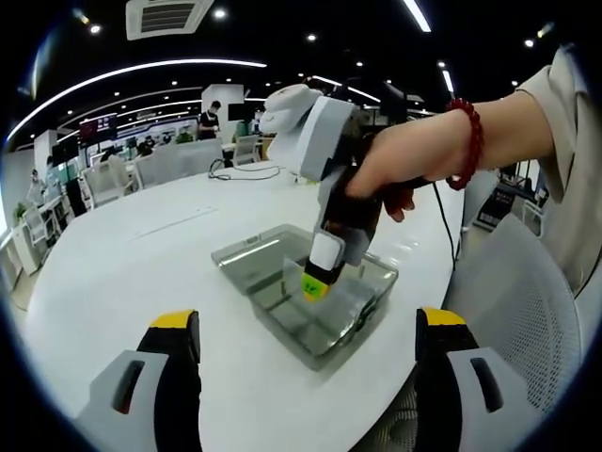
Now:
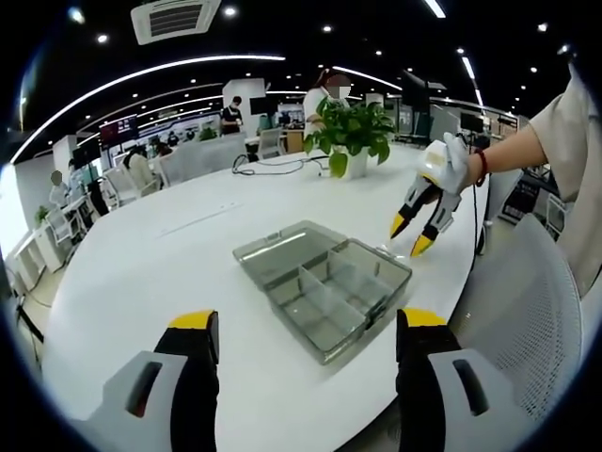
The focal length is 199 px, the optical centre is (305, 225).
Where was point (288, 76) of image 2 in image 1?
[267, 84]
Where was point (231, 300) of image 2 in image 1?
[212, 304]
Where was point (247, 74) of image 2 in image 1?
[228, 80]
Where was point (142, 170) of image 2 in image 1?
[120, 171]
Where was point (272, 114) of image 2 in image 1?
[249, 121]
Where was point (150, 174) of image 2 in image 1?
[127, 176]
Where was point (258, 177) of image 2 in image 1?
[234, 182]
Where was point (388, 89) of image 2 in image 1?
[365, 101]
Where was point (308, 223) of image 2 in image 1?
[289, 227]
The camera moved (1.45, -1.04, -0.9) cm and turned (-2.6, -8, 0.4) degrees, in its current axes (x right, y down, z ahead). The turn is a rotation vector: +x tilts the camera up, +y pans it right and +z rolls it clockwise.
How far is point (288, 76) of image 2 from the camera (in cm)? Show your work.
Match in image 1: (267, 84)
Lens distortion: too large to triangulate
Depth by eye ≈ 456.5 cm
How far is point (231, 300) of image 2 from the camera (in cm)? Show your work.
Match in image 1: (212, 304)
Lens distortion: too large to triangulate
Depth by eye ≈ 26.2 cm
